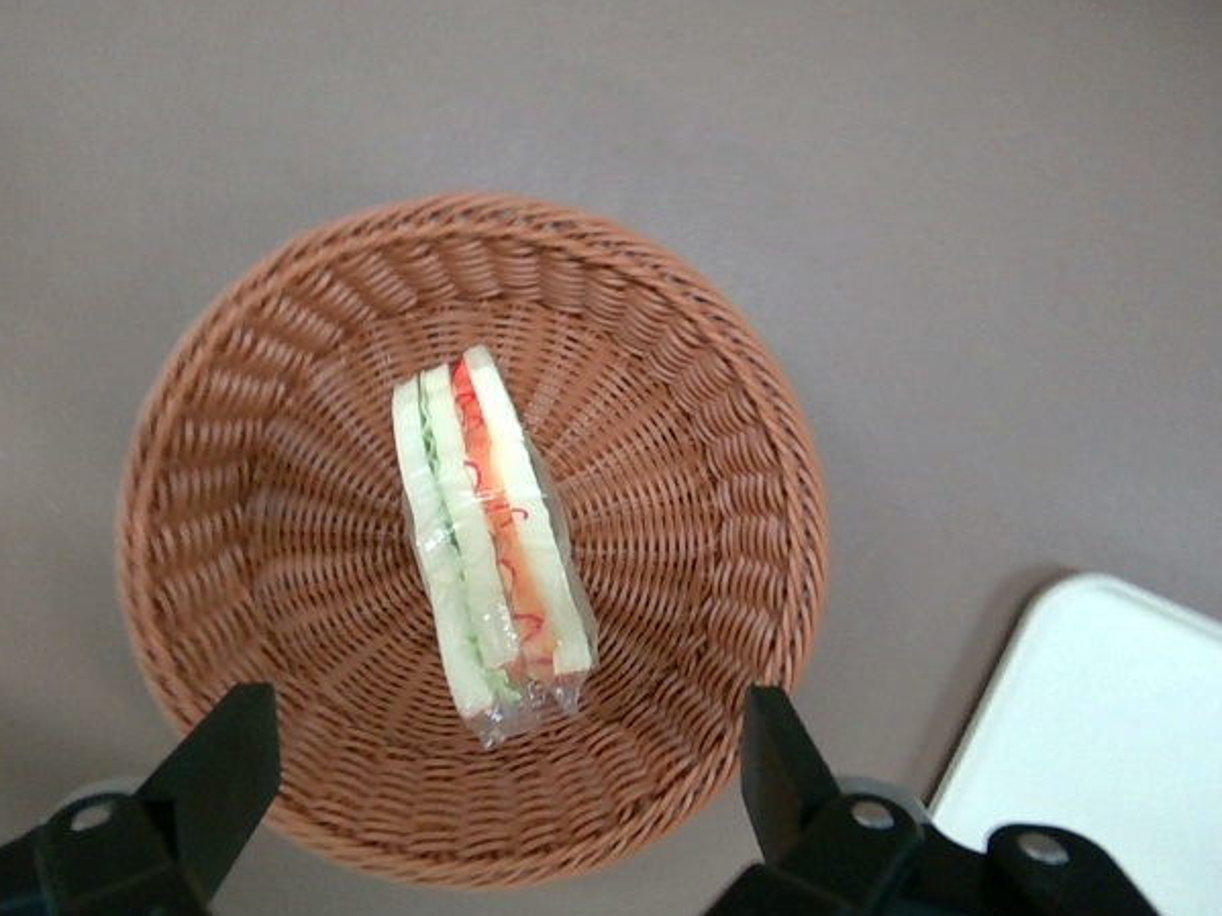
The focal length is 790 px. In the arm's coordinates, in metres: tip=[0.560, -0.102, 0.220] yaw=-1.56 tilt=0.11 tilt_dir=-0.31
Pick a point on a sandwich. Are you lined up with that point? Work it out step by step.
Sandwich: pixel (490, 557)
Going straight down, the gripper lands at: (527, 579)
Offset right in the picture ≈ -0.013 m
Offset up in the picture ≈ 0.006 m
Picture right, in the arm's axes = (cos(yaw), sin(yaw)) = (cos(-1.56), sin(-1.56)) = (0.011, -1.000)
Picture up, in the arm's axes = (-sin(yaw), cos(yaw)) = (1.000, 0.011)
Move = offset right · picture right + offset up · picture up = -0.013 · (0.011, -1.000) + 0.006 · (1.000, 0.011) = (0.006, 0.013) m
New position = tip + move = (0.560, -0.102) + (0.006, 0.013) = (0.566, -0.089) m
Length of the move = √(0.006² + 0.013²) = 0.014 m
Lined up (within 0.02 m)? 0.014 < 0.02, so yes
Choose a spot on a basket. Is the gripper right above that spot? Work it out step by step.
Basket: pixel (223, 458)
Going straight down, the gripper lands at: (527, 579)
Offset right in the picture ≈ -0.135 m
Offset up in the picture ≈ 0.035 m
Picture right, in the arm's axes = (cos(yaw), sin(yaw)) = (cos(-1.56), sin(-1.56)) = (0.011, -1.000)
Picture up, in the arm's axes = (-sin(yaw), cos(yaw)) = (1.000, 0.011)
Move = offset right · picture right + offset up · picture up = -0.135 · (0.011, -1.000) + 0.035 · (1.000, 0.011) = (0.034, 0.135) m
New position = tip + move = (0.560, -0.102) + (0.034, 0.135) = (0.594, 0.033) m
Length of the move = √(0.034² + 0.135²) = 0.139 m
Lined up (within 0.02 m)? 0.139 ≥ 0.02, so no
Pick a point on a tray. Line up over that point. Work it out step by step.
Tray: pixel (1118, 741)
Going straight down, the gripper lands at: (527, 579)
Offset right in the picture ≈ 0.298 m
Offset up in the picture ≈ -0.117 m
Picture right, in the arm's axes = (cos(yaw), sin(yaw)) = (cos(-1.56), sin(-1.56)) = (0.011, -1.000)
Picture up, in the arm's axes = (-sin(yaw), cos(yaw)) = (1.000, 0.011)
Move = offset right · picture right + offset up · picture up = 0.298 · (0.011, -1.000) + (-0.117) · (1.000, 0.011) = (-0.114, -0.299) m
New position = tip + move = (0.560, -0.102) + (-0.114, -0.299) = (0.446, -0.401) m
Length of the move = √((-0.114)² + (-0.299)²) = 0.320 m
Lined up to begin with (within 0.02 m)? 0.320 ≥ 0.02, so no
